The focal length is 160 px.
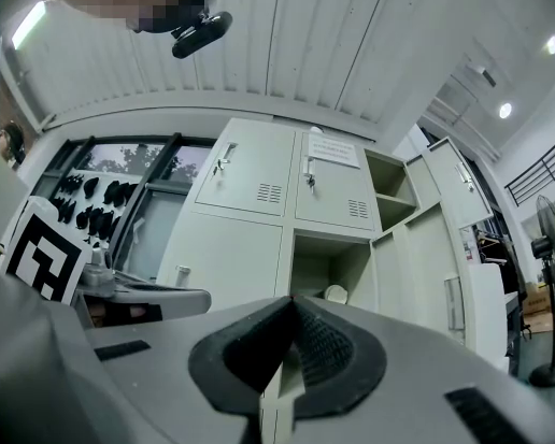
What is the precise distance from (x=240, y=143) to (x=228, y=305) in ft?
1.77

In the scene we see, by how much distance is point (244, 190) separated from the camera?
18.93 inches

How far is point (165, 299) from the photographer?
0.12 m

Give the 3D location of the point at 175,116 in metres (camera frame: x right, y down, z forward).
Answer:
(-1.091, -1.087, 1.381)

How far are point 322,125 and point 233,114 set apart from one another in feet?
2.86

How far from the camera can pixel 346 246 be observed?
617 mm

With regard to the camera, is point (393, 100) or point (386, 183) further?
point (393, 100)

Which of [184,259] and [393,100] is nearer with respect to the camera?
[184,259]

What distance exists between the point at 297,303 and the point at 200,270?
34.1cm

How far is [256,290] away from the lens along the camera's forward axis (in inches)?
14.32

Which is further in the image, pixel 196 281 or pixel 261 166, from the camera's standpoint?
pixel 261 166

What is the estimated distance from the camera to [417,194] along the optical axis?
57.5cm

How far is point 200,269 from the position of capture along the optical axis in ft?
1.22

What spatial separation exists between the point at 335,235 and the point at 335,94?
1.60m

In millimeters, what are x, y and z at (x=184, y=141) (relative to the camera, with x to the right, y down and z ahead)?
(-1087, -913, 1627)

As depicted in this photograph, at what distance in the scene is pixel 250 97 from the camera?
1.40 metres

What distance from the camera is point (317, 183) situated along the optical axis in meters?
0.52

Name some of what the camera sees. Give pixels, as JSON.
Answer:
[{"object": "fan", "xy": [550, 297]}]
